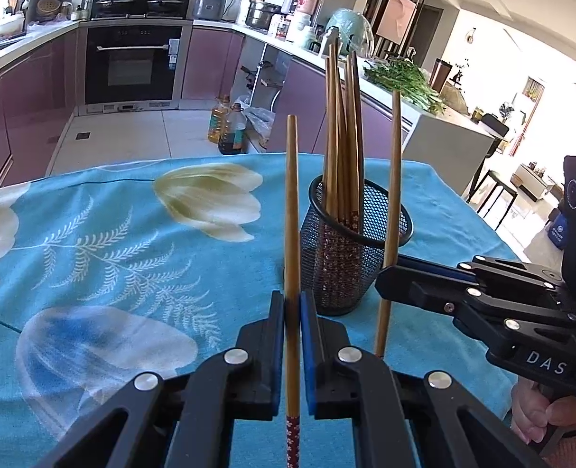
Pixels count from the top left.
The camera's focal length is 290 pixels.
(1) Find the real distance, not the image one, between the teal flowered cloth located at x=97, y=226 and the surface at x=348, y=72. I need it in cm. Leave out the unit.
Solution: 27.6
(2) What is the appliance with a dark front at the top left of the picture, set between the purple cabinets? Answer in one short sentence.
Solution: It is a built-in oven.
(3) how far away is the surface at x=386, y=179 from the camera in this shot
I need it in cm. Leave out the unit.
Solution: 47.9
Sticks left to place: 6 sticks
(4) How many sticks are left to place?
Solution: 6 sticks
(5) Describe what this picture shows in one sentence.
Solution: A black gripper holds a thin wooden stick over a table with a blue patterned cloth, near a black mesh holder of sticks, with a kitchen in the background.
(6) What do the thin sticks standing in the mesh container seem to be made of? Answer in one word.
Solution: Wood
